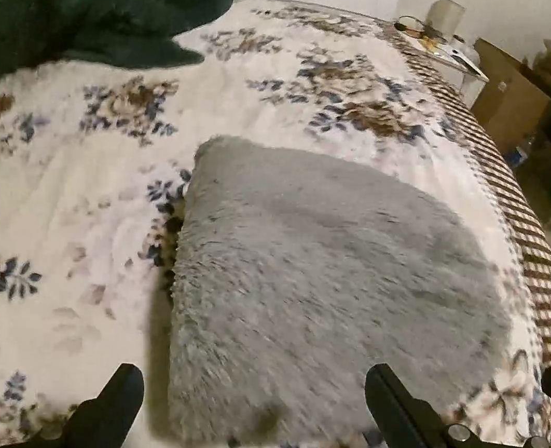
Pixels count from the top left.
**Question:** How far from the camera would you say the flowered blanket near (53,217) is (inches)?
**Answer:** Close to 13.5 in.

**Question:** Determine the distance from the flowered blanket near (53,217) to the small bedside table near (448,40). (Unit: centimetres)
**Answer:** It's about 177.4 cm.

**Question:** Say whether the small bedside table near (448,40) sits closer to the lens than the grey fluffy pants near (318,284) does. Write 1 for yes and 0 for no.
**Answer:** 0

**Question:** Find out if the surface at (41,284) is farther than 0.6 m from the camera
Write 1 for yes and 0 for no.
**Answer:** 0

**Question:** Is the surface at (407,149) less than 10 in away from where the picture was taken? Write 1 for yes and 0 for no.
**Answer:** 0

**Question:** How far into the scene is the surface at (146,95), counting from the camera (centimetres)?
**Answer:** 52.3 cm from the camera.

